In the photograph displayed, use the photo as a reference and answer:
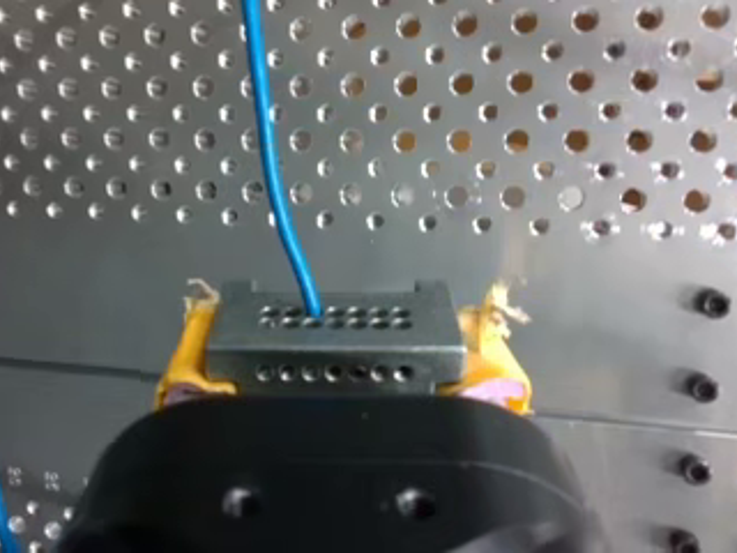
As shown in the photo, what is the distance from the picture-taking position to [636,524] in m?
0.261

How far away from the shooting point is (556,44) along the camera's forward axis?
0.243 m

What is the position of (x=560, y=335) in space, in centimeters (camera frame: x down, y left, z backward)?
(2.2, -7.0, -25.7)

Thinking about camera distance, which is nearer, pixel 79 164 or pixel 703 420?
pixel 703 420

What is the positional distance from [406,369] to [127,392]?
21.3cm

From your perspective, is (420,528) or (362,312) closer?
(420,528)

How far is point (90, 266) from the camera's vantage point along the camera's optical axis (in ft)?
0.954

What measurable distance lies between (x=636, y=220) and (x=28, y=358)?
0.259m

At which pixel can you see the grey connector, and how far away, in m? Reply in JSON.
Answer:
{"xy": [328, 335], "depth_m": 0.118}

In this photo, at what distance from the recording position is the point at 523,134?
25.0 cm

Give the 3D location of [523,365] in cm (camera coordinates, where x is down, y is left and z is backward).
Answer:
(3.3, -5.8, -26.1)

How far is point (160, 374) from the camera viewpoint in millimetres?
293

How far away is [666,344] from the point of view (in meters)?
0.250

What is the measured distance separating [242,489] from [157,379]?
23.4cm

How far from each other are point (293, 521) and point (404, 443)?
1.6 centimetres

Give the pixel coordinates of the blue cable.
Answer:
[270,148]

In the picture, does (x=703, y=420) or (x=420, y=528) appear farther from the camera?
(x=703, y=420)

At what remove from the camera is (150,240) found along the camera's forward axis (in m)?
0.284

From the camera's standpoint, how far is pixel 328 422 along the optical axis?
8.3 centimetres
